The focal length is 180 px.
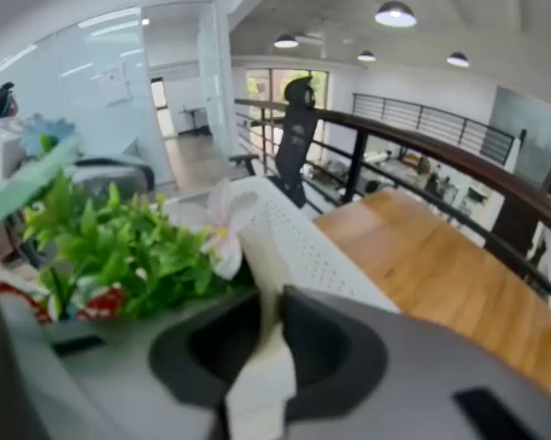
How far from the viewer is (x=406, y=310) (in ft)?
1.067

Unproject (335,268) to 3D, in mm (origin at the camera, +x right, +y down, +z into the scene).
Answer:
(71, 58, 208)

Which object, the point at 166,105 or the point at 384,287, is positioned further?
the point at 166,105

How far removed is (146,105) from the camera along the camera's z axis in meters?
1.646

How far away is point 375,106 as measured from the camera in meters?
5.487

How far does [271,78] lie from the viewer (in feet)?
16.402

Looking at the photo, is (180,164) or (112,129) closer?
(112,129)

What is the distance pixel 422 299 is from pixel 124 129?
9.473ft

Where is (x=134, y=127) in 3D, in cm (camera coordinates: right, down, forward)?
(-176.7, -111.4, 172.1)

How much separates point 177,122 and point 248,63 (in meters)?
2.729

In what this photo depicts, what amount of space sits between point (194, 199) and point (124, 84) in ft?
8.052

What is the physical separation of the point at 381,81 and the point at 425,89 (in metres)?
1.654

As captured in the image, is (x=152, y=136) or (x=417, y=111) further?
(x=417, y=111)

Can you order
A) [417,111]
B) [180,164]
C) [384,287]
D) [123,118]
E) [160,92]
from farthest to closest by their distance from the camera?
[417,111], [160,92], [180,164], [123,118], [384,287]

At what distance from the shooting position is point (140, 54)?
1259 mm

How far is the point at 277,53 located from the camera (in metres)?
4.031

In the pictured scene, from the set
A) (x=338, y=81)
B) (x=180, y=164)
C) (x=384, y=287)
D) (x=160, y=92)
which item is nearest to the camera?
(x=384, y=287)

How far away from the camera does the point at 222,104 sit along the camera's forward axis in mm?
2086

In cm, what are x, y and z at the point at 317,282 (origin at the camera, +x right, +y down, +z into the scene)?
(6.0, 9.0, 25.2)

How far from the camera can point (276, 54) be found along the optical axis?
4054 millimetres

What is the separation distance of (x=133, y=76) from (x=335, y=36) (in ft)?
15.791

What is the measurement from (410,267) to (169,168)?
2.718 m

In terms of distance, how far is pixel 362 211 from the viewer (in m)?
0.576
